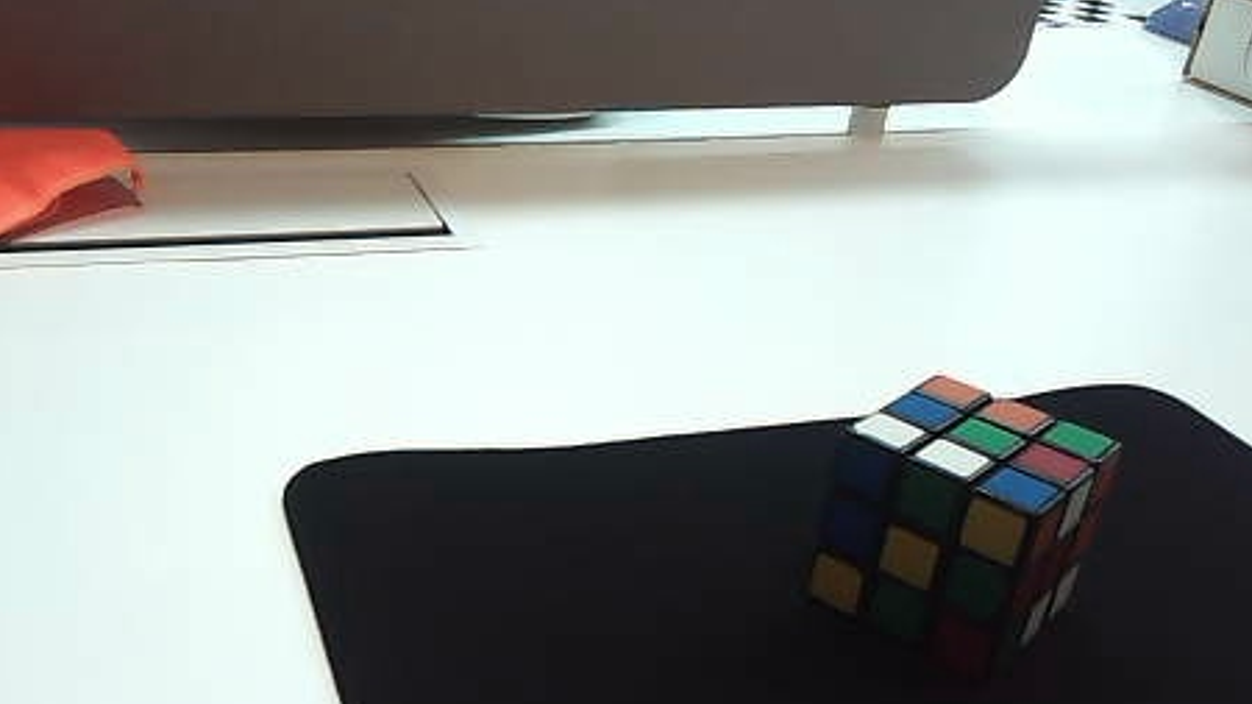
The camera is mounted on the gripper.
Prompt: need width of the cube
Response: Roughly 79 mm.

